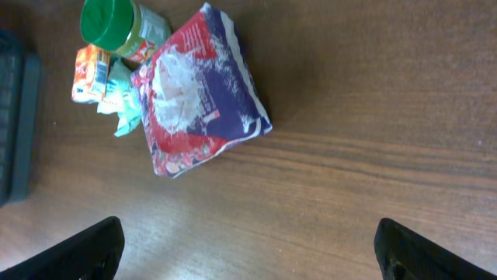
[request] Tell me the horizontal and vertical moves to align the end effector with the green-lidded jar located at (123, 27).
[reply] I'd say 135 millimetres to the left and 69 millimetres up.
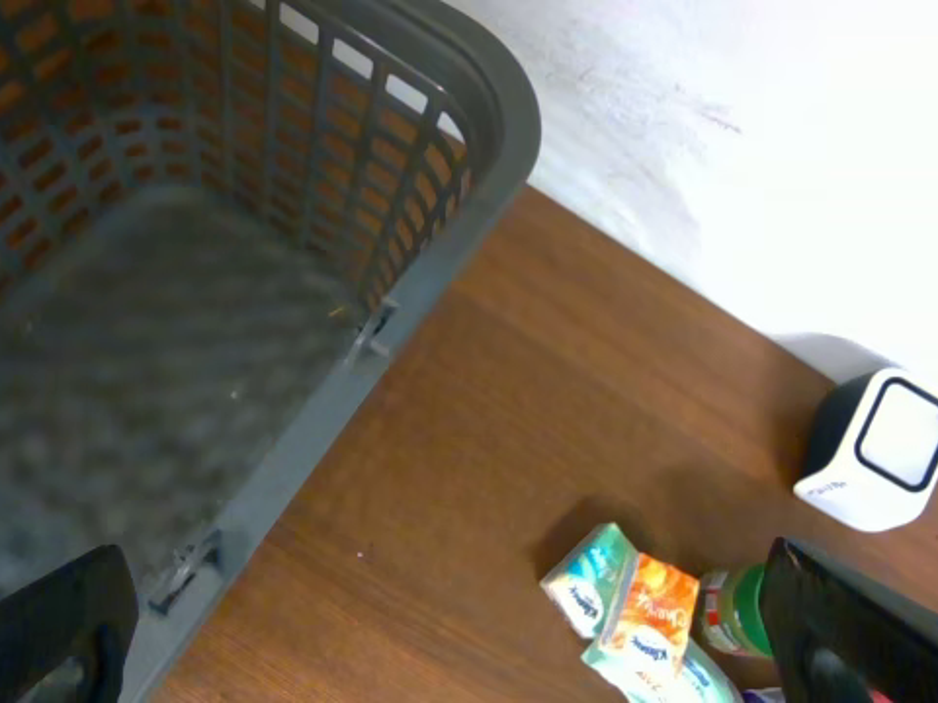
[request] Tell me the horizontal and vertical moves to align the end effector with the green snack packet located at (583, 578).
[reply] I'd say 97 millimetres to the right and 289 millimetres down.
